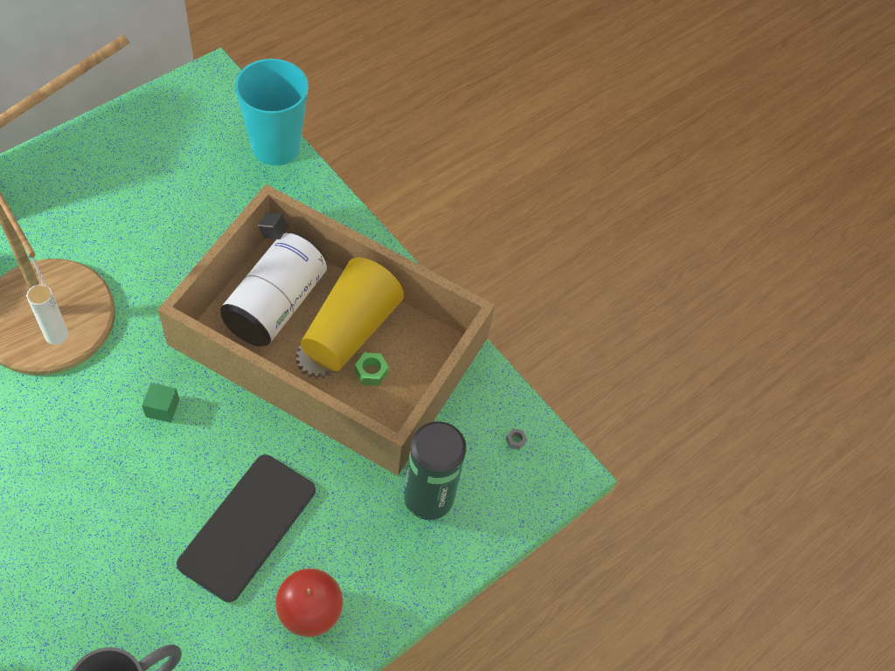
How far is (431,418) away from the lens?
1.20m

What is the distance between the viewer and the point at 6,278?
1.24 metres

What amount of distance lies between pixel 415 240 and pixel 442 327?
1040 mm

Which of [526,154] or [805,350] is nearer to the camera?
[805,350]

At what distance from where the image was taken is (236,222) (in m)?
1.24

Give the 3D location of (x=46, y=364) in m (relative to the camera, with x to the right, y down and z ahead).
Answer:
(-0.432, 0.032, 1.195)

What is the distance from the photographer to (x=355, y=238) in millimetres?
1239

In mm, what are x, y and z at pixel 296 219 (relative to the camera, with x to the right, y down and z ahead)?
(-173, -133, 1269)

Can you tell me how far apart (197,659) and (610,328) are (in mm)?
1334

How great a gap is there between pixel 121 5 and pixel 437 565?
0.85 meters

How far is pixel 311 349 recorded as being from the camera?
1.20m

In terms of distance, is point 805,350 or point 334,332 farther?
point 805,350

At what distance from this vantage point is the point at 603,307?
7.395ft

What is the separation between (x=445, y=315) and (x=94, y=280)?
39.8 cm

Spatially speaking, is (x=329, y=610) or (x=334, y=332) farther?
(x=334, y=332)

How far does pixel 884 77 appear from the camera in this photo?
2.66 meters

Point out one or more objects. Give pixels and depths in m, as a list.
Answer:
- cube (273, 225): 1.232 m
- nut (516, 444): 1.200 m

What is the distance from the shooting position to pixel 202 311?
4.105 ft
